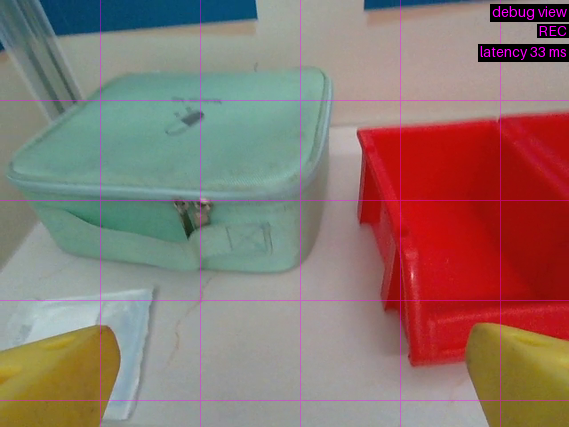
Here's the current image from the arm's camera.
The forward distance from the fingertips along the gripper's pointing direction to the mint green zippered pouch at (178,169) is 0.177 metres.
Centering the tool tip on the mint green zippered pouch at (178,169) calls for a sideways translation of 0.082 metres left.
